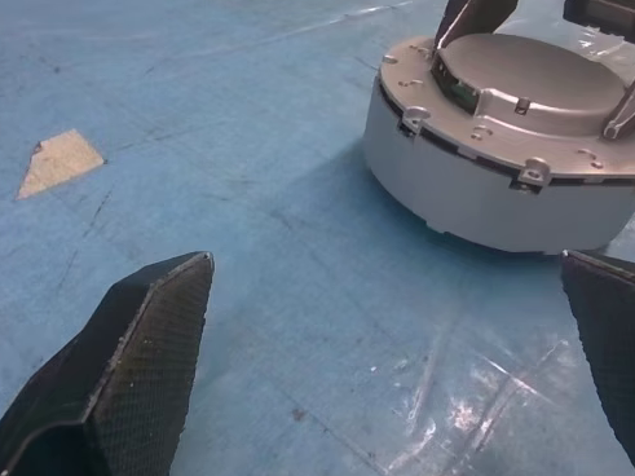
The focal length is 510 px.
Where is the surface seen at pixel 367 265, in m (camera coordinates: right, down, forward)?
(0.015, 0.008, 0.152)

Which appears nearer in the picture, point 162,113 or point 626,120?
point 626,120

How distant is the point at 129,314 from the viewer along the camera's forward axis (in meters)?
0.072

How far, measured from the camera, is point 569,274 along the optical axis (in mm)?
93

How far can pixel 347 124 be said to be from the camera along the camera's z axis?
0.684ft

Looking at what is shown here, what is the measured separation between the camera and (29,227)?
5.89 inches

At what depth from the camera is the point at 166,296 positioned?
0.267 ft

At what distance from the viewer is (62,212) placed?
15.5 cm

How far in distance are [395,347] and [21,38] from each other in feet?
0.729

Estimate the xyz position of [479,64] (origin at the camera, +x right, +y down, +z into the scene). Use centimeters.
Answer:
(5.1, -5.5, 15.9)

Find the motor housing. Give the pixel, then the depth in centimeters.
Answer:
(485, 189), 13.7 centimeters

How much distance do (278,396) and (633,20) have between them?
0.183 meters

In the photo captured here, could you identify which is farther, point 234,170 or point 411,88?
point 234,170

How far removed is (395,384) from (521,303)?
0.165 feet

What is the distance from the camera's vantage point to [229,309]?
0.136 meters

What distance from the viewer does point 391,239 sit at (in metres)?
0.162

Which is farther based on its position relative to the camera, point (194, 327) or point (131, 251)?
point (131, 251)

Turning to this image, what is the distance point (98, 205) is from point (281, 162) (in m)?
0.062
